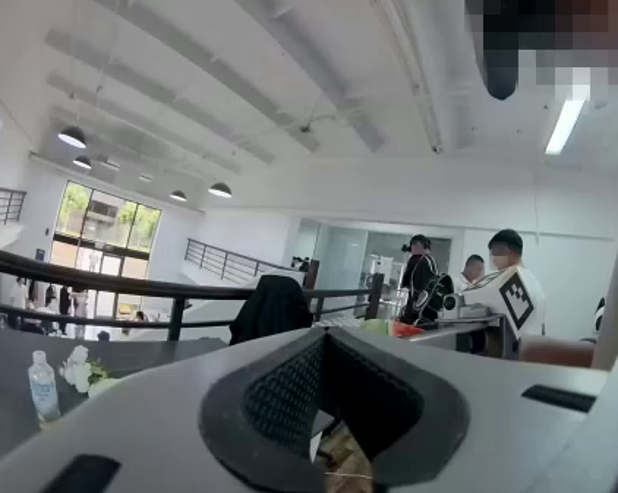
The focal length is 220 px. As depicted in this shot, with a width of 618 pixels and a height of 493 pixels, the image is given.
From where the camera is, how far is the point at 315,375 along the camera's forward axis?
0.325ft

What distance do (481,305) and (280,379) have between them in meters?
0.247

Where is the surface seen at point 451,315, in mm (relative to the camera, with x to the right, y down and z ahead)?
(171, 88, 235)

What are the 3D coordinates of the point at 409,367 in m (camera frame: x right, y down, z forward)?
(0.035, 0.045, 0.071)

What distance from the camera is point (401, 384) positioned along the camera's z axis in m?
0.065

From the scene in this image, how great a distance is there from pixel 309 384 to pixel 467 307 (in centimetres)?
22.3

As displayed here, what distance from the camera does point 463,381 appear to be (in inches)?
2.24

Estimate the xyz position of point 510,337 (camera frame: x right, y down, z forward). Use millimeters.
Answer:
(211, 105, 178)

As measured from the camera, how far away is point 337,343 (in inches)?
3.97

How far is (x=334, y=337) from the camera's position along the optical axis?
0.334 ft

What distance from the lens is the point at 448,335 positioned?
0.588 feet

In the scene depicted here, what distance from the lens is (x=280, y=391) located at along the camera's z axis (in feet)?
0.251

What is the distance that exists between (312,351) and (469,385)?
0.214ft

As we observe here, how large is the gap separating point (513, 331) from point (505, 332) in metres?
0.011

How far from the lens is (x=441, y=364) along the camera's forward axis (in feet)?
0.226

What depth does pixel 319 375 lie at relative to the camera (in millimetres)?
103
